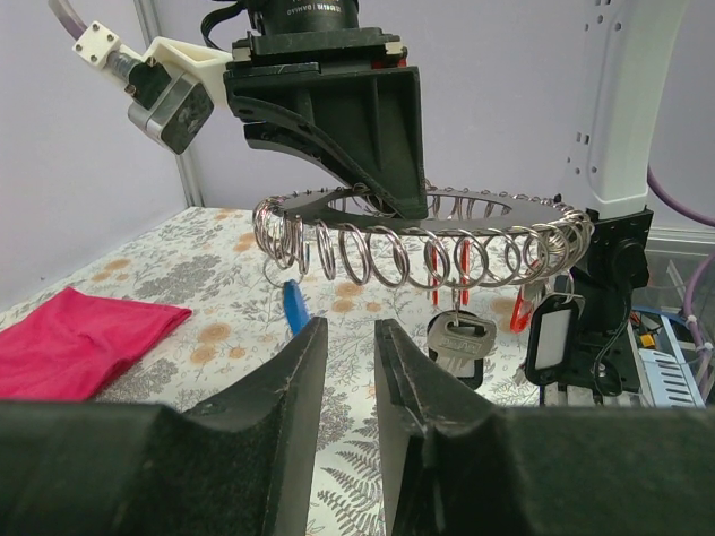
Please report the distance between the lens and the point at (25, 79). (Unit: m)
0.64 meters

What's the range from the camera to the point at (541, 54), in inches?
26 inches

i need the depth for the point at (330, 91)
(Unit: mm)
232 millimeters

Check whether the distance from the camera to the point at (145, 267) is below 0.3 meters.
No

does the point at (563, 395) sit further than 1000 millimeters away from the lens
No

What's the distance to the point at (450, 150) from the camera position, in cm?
76 centimeters

